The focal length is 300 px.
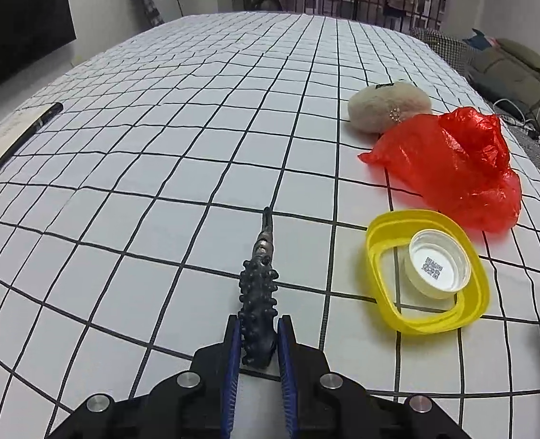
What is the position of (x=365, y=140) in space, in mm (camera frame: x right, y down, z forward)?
(85, -72, 246)

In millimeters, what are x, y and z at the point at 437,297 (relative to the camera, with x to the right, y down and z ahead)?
(89, 39, 133)

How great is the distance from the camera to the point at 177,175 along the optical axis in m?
0.20

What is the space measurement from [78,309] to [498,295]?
252 millimetres

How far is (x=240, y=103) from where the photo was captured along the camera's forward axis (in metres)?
0.29

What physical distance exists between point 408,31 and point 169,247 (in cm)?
410.0

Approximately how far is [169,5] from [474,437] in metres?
2.66

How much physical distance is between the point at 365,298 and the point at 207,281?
0.271 feet

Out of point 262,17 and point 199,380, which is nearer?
point 199,380

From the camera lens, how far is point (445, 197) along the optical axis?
16.4 cm

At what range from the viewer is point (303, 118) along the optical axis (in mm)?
267

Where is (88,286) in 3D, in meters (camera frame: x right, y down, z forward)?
(-0.103, 0.036, 0.141)

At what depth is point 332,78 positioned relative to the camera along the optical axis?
1.159 ft

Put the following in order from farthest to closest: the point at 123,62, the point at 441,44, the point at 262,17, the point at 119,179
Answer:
the point at 441,44, the point at 262,17, the point at 123,62, the point at 119,179

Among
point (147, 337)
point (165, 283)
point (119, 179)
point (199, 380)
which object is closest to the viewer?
point (199, 380)

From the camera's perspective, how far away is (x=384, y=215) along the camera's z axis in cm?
15.5

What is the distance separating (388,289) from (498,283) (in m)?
0.09

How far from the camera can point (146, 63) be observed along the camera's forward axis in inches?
16.63

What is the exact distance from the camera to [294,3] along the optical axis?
308.0 centimetres

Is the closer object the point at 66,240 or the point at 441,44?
the point at 66,240

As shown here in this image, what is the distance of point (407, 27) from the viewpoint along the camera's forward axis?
9.296 feet

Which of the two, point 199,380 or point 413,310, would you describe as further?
point 413,310

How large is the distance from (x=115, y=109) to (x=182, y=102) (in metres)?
0.08
